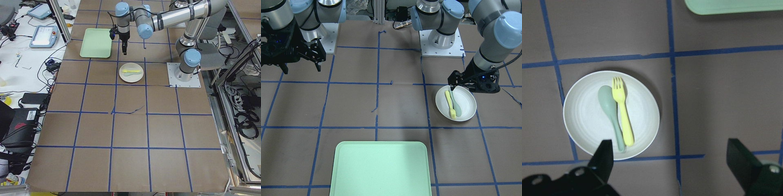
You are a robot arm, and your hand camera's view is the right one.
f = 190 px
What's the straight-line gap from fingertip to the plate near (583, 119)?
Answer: The gap is 30.9 centimeters.
